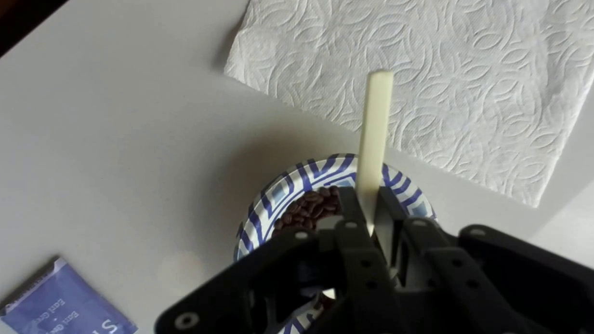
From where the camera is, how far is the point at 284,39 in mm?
257

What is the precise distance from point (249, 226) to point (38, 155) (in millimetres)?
157

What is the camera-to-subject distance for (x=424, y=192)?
0.284m

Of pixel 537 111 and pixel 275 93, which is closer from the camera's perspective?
pixel 275 93

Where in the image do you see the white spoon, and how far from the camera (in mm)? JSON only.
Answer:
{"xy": [374, 140], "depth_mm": 156}

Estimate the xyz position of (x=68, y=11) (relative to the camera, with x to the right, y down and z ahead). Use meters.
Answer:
(-0.153, -0.105, 0.242)

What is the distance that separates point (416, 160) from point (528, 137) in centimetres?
9.6

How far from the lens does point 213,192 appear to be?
0.266 metres

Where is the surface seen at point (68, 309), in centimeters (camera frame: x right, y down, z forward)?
(-16.6, 10.4, 25.9)

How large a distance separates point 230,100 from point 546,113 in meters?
0.254

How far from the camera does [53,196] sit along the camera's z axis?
0.834 ft

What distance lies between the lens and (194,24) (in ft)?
0.825

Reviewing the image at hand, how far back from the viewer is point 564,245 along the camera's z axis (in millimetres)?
303

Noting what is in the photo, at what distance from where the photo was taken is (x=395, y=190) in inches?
9.94

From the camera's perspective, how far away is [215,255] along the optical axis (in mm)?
271

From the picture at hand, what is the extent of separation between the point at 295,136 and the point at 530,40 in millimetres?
202

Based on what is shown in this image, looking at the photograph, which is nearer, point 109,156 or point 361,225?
point 361,225

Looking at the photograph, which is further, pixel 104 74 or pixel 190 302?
pixel 104 74
